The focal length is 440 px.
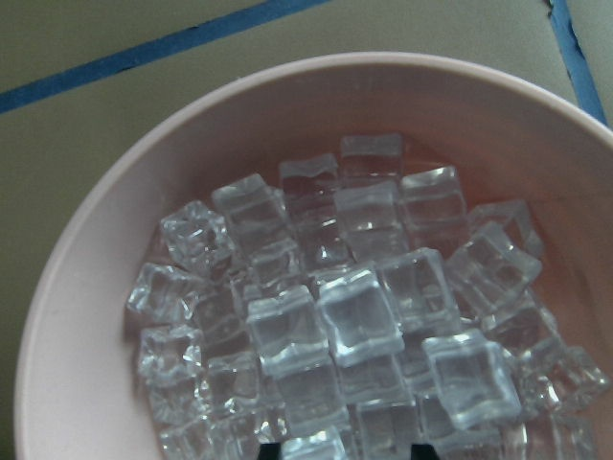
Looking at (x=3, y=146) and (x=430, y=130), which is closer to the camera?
(x=430, y=130)

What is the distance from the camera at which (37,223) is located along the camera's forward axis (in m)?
0.226

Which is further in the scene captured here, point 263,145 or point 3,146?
point 3,146

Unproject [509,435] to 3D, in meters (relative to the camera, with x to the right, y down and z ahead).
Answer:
(0.074, 0.077, 0.163)

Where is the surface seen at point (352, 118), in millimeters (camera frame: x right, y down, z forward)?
(16, -38, 152)

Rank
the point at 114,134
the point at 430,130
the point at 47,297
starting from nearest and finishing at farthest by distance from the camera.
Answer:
1. the point at 47,297
2. the point at 430,130
3. the point at 114,134

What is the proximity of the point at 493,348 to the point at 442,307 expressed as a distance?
22mm

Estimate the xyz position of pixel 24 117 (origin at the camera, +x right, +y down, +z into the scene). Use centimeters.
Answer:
(-14.5, -5.7, 22.6)

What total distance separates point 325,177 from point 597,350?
0.388 ft

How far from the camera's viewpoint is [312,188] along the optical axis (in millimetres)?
169

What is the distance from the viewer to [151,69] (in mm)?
223

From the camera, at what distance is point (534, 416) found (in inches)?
6.44

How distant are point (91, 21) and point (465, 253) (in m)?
0.213

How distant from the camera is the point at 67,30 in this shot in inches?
8.88

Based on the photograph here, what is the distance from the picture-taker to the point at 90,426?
0.149 metres

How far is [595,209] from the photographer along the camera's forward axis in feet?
0.456

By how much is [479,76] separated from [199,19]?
0.515ft

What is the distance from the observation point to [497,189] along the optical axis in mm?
166

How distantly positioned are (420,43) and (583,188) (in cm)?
11.5

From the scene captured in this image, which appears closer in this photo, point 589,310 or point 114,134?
point 589,310

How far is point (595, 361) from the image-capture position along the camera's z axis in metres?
0.162

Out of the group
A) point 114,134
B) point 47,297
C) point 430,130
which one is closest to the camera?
point 47,297

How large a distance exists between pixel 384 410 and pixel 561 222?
9.1 cm
